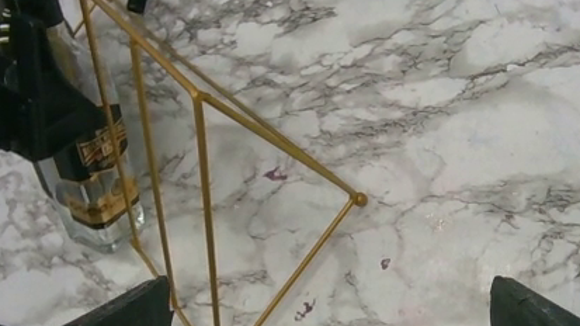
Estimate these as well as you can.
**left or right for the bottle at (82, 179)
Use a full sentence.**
In the photo, the bottle at (82, 179) is found to the left of the gripper.

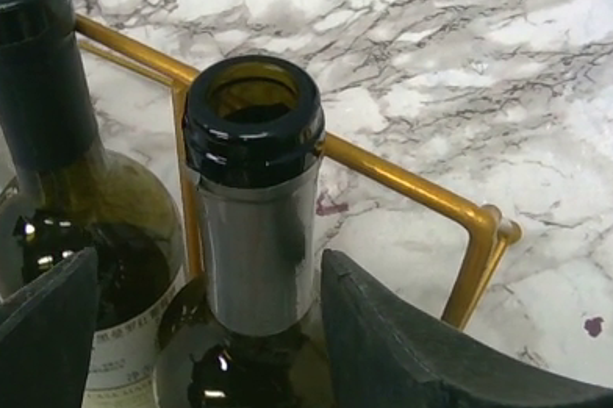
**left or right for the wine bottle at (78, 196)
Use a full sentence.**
In the photo, the wine bottle at (78, 196) is found to the left of the gripper.

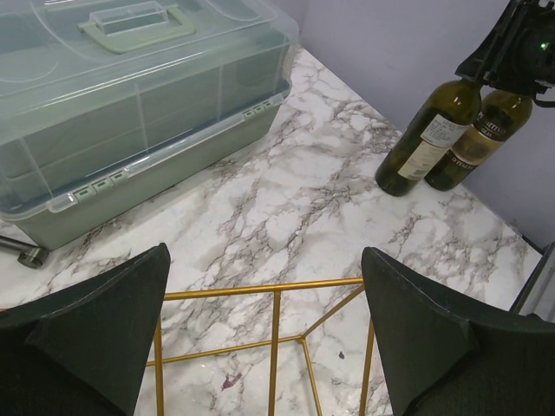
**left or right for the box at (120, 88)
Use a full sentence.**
In the photo, the box at (120, 88) is found to the left of the gripper.

